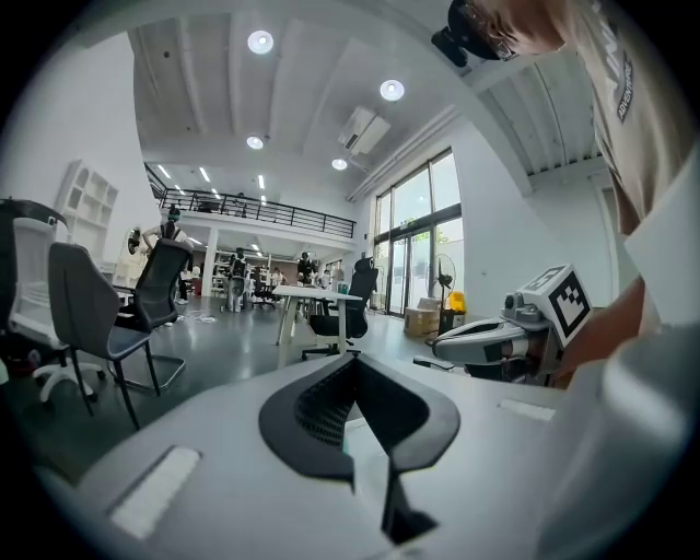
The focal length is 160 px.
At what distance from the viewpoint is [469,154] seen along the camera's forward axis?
2.403 meters

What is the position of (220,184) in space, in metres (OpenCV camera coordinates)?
(-5.613, -3.976, 5.443)

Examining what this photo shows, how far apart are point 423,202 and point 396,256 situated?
171.1cm

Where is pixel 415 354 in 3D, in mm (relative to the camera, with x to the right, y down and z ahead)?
(818, 1005, 1920)

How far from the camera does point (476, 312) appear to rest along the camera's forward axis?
7.669ft

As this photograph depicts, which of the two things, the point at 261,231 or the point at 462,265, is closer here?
the point at 462,265

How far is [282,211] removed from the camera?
17.965ft

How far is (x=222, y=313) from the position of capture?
2.713 metres

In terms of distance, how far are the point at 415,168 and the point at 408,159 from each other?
1.197 feet

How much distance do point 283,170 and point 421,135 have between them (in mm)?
4789

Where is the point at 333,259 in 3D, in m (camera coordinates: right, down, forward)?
(-0.819, -0.768, 7.430)

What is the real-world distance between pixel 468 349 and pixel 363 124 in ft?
16.771

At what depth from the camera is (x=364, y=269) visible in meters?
1.698

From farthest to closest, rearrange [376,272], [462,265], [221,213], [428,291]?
[221,213], [428,291], [462,265], [376,272]

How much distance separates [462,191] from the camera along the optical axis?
2654 millimetres

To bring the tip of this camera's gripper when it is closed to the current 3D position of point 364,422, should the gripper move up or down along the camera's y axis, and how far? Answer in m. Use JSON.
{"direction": "down", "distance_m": 0.290}

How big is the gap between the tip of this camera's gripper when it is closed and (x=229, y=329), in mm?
2633

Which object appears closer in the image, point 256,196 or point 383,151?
point 383,151

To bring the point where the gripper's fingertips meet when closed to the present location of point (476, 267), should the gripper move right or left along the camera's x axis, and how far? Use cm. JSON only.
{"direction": "right", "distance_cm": 211.9}

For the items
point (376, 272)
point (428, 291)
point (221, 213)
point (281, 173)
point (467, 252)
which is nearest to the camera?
point (376, 272)

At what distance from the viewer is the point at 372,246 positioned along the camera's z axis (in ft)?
18.997

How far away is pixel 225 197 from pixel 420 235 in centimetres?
627.5

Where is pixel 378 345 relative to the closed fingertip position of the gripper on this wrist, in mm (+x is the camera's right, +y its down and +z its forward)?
(393, 933, 2143)

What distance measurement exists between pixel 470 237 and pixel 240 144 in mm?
7350

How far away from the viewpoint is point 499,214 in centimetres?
204.0

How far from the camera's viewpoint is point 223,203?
14.589ft

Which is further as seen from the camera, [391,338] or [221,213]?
[221,213]
